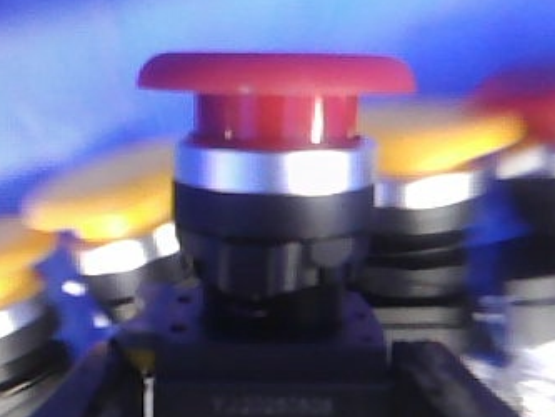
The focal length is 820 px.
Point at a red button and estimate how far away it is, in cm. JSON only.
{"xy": [264, 100], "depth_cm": 10.4}
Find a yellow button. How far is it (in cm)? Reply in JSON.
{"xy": [425, 137], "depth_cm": 18.4}
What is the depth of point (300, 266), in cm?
10.7
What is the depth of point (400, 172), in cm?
18.3
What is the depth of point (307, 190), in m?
0.104
